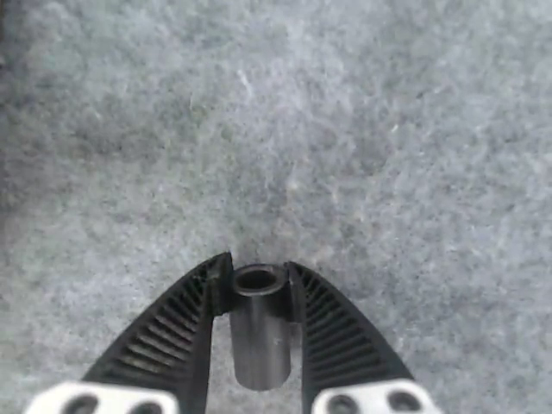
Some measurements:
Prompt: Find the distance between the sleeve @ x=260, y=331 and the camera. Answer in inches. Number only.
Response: 4.4

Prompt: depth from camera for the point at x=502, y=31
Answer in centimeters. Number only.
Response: 11.8

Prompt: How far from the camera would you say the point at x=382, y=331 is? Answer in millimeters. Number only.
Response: 131

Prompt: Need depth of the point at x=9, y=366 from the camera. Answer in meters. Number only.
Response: 0.132

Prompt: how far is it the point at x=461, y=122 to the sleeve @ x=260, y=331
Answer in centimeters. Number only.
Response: 8.8

